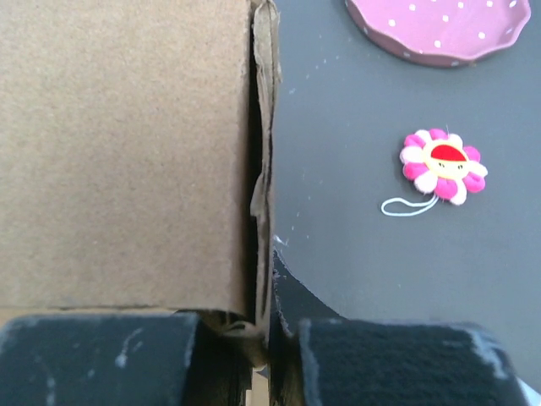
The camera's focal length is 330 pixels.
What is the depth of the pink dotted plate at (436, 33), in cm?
31.9
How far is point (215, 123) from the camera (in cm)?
7.8
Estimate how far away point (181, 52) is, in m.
0.084
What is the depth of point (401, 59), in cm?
32.8
